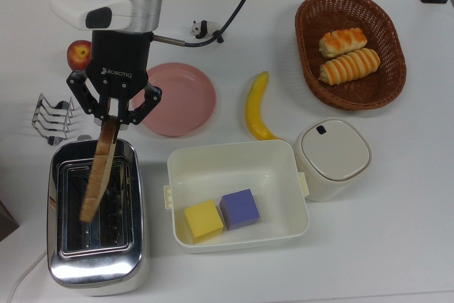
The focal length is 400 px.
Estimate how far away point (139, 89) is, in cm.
54.3
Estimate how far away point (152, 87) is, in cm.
55.0
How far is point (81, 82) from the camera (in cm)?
54.5
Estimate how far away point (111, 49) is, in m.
0.49
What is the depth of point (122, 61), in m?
0.49
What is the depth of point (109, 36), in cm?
48.0
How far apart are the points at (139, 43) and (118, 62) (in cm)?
3.5
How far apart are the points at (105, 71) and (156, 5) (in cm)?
11.5
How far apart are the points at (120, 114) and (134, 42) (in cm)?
11.6
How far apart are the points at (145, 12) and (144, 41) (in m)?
0.04
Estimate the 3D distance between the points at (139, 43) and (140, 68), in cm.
3.5
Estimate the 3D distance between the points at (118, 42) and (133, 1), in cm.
5.5
